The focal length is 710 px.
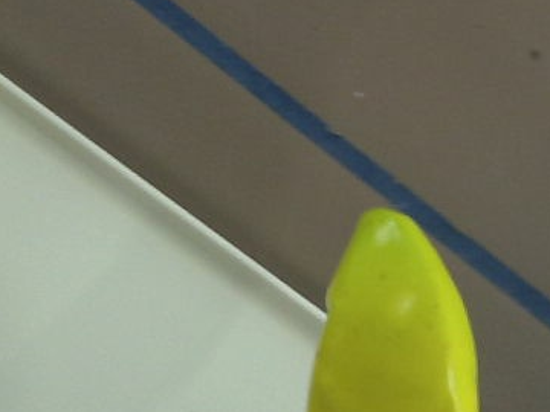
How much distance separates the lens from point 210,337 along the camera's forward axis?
0.281m

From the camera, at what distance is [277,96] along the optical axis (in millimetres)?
291

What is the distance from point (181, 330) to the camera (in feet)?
0.921

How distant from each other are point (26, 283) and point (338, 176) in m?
0.127

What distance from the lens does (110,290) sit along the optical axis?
0.281 metres

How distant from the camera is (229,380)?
0.280 meters

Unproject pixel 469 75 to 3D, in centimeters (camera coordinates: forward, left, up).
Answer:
(29.4, -8.2, 5.5)

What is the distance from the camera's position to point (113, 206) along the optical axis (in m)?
0.283

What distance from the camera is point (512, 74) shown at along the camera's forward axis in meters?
0.295

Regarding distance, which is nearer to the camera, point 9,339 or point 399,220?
point 399,220

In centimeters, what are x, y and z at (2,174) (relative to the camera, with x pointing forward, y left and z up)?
(28.3, 10.4, 1.2)

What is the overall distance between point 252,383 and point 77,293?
76 millimetres

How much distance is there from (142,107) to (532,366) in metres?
0.190

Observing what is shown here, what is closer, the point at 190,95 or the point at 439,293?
the point at 439,293

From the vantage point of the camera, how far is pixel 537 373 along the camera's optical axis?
285mm

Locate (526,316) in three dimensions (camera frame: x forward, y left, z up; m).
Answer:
(0.287, -0.104, -0.046)

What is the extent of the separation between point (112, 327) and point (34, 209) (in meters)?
0.054

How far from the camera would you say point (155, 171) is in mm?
287

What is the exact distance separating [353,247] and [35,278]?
0.169 m

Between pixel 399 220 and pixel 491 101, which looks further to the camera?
pixel 491 101

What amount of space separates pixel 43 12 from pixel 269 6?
9.0 cm
